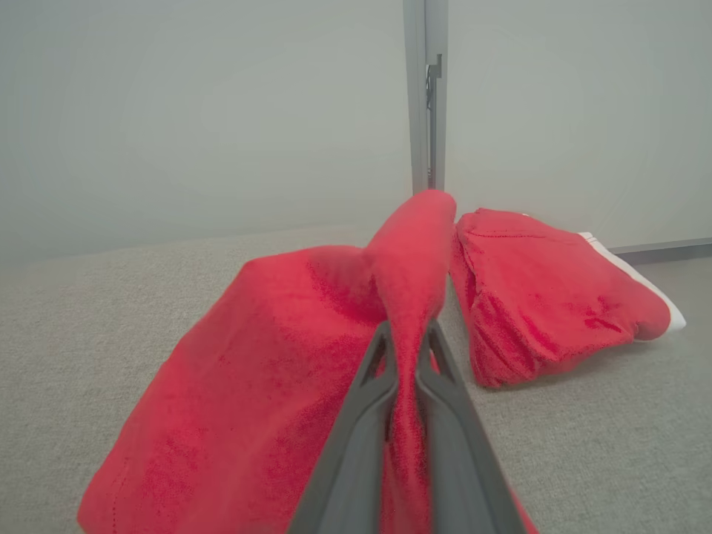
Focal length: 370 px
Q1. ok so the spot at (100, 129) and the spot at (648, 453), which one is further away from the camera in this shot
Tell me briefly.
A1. The spot at (100, 129).

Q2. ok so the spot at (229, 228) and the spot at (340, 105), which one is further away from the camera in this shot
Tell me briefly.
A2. The spot at (229, 228).

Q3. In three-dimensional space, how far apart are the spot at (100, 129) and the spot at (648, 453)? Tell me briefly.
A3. About 846 mm, straight-line.

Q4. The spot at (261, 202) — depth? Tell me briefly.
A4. 759 mm or so.

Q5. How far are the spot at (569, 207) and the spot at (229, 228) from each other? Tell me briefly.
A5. Approximately 733 mm.

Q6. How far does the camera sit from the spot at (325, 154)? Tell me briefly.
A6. 707 mm.

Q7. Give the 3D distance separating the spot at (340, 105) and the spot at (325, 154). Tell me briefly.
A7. Just about 89 mm.

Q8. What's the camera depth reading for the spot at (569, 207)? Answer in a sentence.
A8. It's roughly 776 mm from the lens.

